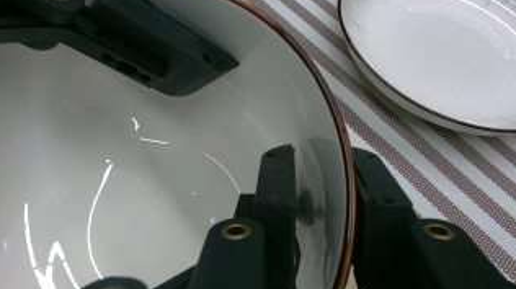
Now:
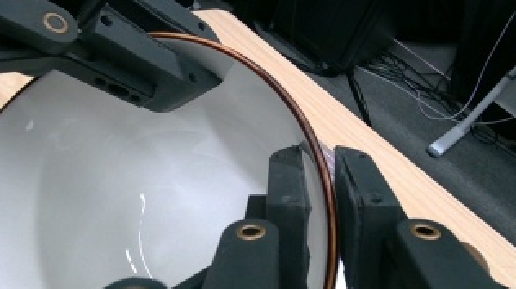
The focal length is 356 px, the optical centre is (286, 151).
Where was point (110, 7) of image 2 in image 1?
moved
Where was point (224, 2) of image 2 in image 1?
out of view
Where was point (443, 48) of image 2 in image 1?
out of view
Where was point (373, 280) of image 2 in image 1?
on the gripper
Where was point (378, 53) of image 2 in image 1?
out of view
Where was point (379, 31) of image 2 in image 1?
out of view
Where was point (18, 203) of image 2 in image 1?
out of view
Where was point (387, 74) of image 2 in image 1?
out of view
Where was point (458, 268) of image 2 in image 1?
on the gripper
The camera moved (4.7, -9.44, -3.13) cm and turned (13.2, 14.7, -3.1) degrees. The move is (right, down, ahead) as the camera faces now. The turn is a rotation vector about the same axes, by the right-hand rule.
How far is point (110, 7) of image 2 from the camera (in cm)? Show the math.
Match in image 1: it moved, so can't triangulate
Estimated depth ≈ 9.9 cm
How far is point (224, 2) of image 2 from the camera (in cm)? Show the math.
Match in image 1: out of view, so can't triangulate
Estimated depth ≈ 181.6 cm
